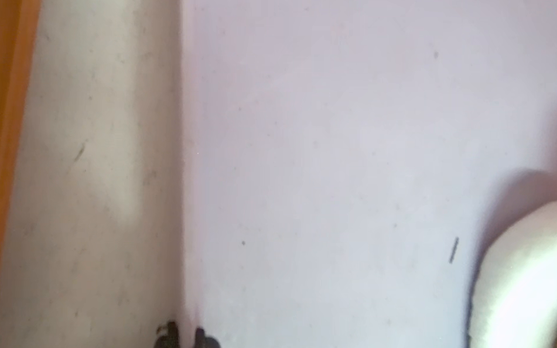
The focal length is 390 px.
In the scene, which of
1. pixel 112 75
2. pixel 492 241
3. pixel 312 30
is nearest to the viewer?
pixel 112 75

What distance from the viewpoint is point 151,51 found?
0.273 feet

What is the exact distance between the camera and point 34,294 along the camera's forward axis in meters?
0.08

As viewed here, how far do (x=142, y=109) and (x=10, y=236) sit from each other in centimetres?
3.9

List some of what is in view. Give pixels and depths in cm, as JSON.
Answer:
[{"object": "dough", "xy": [519, 327], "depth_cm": 15.2}]

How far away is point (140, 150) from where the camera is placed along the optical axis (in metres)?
0.09

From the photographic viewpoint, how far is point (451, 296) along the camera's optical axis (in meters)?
0.14

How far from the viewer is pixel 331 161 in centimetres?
11.0

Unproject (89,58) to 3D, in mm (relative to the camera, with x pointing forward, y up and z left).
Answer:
(77, 23, 41)

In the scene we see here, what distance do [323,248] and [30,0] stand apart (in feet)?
0.30

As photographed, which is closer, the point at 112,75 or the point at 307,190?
the point at 112,75

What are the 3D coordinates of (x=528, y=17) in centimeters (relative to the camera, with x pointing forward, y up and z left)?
(13.6, 4.5, -7.1)

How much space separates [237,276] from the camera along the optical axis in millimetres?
105

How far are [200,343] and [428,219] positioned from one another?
0.252 ft

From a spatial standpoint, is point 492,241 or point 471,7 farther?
point 492,241

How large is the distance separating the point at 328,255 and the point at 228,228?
1.19 inches

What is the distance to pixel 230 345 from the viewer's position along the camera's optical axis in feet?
0.36

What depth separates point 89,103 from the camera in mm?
78
